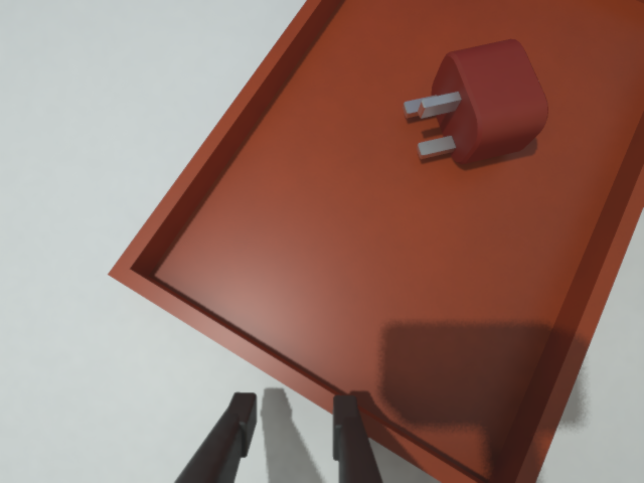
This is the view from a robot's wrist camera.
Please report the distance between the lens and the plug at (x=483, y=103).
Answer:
6.1 in
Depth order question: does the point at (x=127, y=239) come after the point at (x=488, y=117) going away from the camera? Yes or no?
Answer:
Yes
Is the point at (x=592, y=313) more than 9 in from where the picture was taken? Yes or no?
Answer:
No
